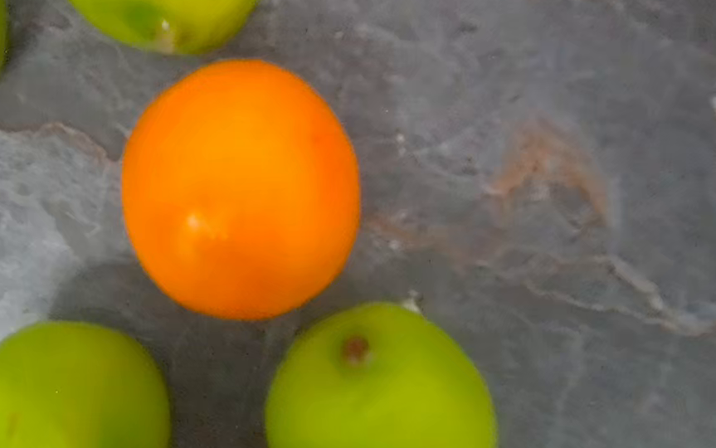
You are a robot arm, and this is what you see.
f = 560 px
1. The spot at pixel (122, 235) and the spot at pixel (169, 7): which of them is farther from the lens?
spot at pixel (122, 235)
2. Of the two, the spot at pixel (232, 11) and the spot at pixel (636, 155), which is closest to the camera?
spot at pixel (232, 11)
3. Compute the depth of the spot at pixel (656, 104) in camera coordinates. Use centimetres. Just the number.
9.8
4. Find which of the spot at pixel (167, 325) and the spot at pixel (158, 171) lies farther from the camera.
spot at pixel (167, 325)
